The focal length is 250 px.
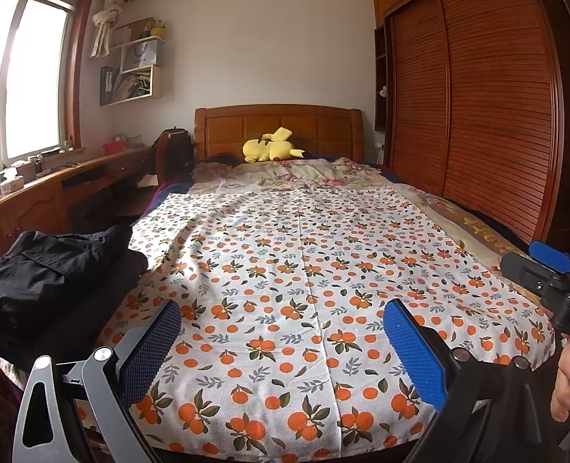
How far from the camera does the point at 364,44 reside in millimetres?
1796

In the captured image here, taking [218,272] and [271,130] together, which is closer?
[218,272]

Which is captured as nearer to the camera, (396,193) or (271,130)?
(396,193)

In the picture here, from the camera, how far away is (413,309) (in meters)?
0.416

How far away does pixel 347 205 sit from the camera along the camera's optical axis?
107.2 centimetres

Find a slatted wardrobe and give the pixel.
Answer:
(485, 122)

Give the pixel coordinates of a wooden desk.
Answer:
[41,199]

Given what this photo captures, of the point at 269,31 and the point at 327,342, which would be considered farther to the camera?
the point at 269,31

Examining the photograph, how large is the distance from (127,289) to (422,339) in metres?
0.551

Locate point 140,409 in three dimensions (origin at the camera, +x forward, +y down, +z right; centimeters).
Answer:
(22.5, 23.7, -19.1)

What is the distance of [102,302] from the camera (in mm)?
352

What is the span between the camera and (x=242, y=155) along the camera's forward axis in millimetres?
1991

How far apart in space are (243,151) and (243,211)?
1178 millimetres

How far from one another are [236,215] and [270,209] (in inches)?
6.07

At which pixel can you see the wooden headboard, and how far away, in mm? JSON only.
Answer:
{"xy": [280, 115], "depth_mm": 1970}

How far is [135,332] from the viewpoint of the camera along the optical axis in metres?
0.079

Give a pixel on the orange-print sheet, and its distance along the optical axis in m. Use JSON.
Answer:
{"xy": [303, 283], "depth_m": 0.550}

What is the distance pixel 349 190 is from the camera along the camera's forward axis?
50.66 inches

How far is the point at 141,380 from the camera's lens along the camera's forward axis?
67 mm

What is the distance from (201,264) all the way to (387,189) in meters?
1.001

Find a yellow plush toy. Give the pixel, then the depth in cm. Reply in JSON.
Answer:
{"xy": [271, 150], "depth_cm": 184.6}

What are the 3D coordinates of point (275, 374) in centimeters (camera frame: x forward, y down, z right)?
(31.6, 20.6, -1.3)
